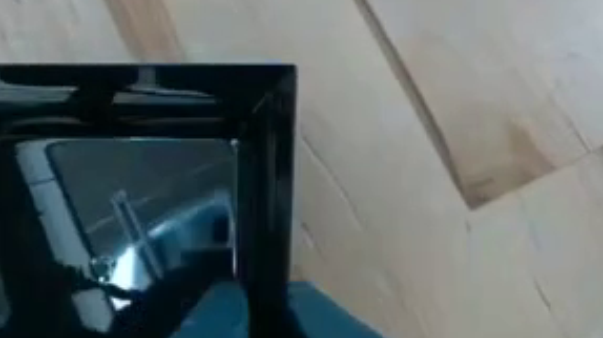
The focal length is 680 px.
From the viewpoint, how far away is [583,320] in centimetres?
12.6

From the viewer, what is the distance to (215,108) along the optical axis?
115mm

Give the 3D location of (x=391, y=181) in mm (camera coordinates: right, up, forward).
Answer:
(16, -2, 129)

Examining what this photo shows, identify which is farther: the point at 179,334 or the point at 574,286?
the point at 574,286

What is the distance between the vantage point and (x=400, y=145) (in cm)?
13.0

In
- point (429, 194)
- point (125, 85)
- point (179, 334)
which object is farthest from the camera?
point (429, 194)

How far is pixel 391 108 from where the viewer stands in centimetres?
13.1

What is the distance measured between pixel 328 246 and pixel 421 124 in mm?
28

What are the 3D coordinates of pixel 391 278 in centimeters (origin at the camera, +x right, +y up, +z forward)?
(1.6, -2.0, 12.7)

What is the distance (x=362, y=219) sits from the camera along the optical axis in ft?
0.421

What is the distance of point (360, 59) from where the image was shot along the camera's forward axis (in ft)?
0.435

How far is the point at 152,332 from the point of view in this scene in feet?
0.386

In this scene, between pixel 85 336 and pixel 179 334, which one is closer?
pixel 179 334

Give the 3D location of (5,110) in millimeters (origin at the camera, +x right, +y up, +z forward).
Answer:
(-51, 10, 113)

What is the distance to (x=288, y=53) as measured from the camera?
0.133 metres

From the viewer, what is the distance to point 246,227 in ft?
0.387

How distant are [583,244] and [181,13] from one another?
85 millimetres

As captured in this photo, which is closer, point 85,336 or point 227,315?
point 227,315

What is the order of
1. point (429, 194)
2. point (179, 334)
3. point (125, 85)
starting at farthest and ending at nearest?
1. point (429, 194)
2. point (125, 85)
3. point (179, 334)

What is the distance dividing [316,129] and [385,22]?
24 mm

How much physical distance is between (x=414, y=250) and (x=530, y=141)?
0.094ft

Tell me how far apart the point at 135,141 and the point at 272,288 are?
0.129 ft
